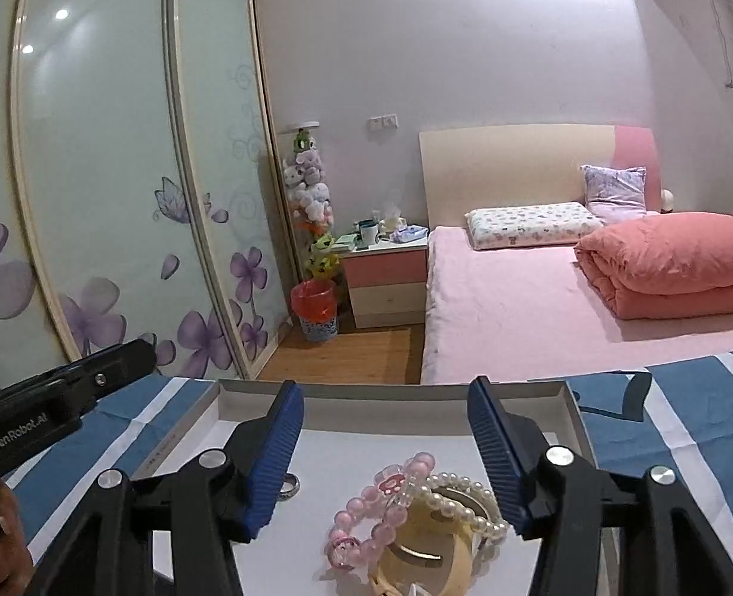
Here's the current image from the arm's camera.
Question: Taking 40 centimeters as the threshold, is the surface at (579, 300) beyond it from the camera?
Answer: Yep.

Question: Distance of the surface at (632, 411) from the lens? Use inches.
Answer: Its depth is about 9.8 inches.

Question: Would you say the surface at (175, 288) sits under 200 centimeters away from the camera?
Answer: Yep.

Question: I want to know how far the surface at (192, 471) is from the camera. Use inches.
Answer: The camera is 2.9 inches from the surface at (192, 471).

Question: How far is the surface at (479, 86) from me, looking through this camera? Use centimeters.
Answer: I'd estimate 178.3 centimeters.

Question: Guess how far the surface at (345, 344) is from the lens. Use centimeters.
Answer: The camera is 198.0 centimeters from the surface at (345, 344).

